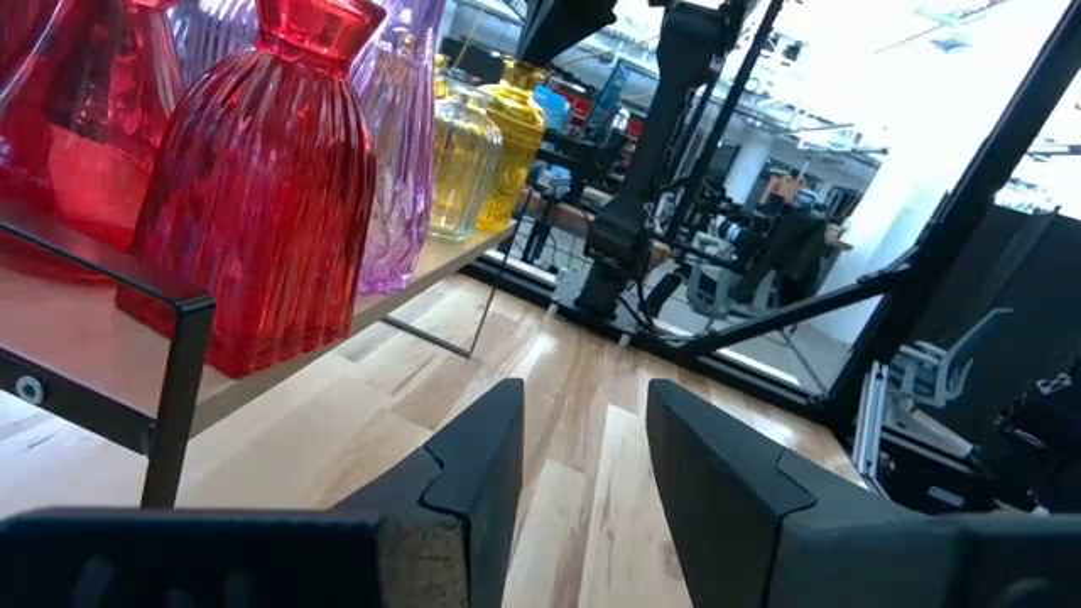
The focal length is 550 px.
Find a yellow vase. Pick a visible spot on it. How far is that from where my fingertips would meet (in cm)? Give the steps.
Where the fingertips would meet: pixel (594, 404), depth ~ 11.0 cm
Yellow vase: pixel (516, 112), depth ~ 38.9 cm
Forward = object depth - fingertip depth = 38.9 - 11.0 = 27.9 cm
Right of the fingertips ~ -3.0 cm
Down from the fingertips ~ -15.9 cm
Distance = sqrt(forward**2 + right**2 + down**2) = sqrt(27.9**2 + (-3.0)**2 + (-15.9)**2) = 32.3 cm
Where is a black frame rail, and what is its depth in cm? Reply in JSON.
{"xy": [156, 436], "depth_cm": 13.3}
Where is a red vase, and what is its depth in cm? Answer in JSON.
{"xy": [254, 220], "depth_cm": 15.3}
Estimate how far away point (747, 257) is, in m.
2.526
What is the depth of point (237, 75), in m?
0.151
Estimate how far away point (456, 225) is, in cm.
37.1
